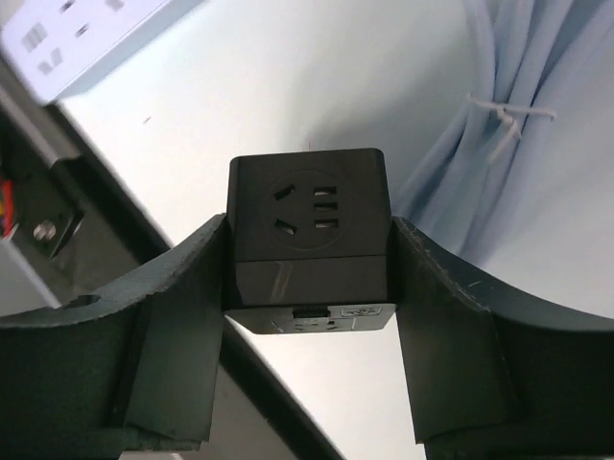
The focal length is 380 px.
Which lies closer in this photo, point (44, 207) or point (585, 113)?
point (585, 113)

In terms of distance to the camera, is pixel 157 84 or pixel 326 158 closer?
pixel 326 158

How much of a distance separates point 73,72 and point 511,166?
0.27 meters

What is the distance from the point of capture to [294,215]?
0.456 ft

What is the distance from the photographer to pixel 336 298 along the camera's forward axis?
0.13 metres

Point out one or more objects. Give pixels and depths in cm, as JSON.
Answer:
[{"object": "black socket cube", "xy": [307, 225], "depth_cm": 13.7}]

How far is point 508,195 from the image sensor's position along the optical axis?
169 millimetres

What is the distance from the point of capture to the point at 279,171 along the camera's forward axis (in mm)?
144

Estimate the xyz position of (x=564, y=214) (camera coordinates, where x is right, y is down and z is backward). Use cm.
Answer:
(10.6, -1.2, -16.2)

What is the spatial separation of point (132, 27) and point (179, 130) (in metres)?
0.07

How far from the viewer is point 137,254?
0.26m

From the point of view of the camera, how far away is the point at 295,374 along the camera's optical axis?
229 mm

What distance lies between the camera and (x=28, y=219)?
0.969 feet

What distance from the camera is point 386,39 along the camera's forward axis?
0.18m

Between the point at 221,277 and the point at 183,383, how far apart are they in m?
0.04

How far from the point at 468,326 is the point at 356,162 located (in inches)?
3.32

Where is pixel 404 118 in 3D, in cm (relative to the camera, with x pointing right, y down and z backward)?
(4.3, -5.9, -18.0)

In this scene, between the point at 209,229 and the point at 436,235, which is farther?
the point at 436,235
